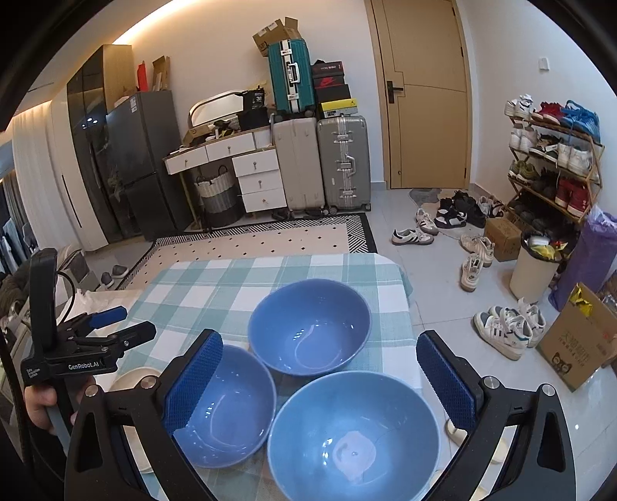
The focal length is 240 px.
Prompt: Now find how far pixel (184, 198) is from pixel (238, 165).
(1) 0.9 m (2) 0.4 m
Response: (1) 0.9 m

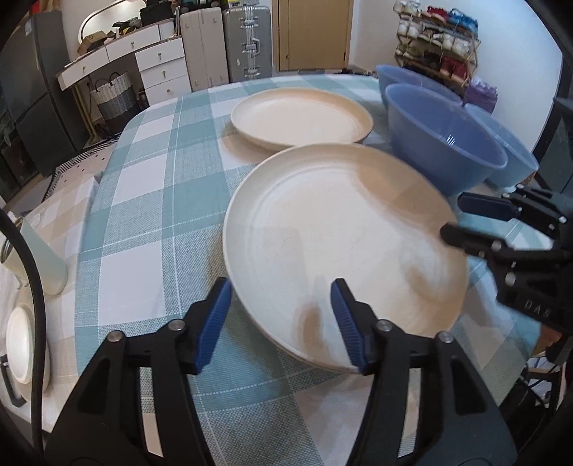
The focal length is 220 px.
Prompt: Now find how far pixel (241, 268) is from pixel (222, 405). A rough figure will do.
Response: 0.1 m

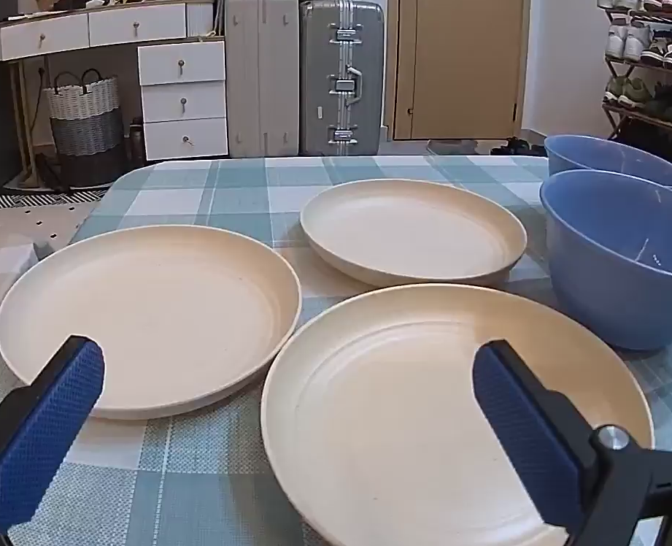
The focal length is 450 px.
Prompt: Now find how far pixel (533, 424) is from pixel (74, 215).
(1) 2.2 m (2) 4.4 m
Response: (1) 2.2 m

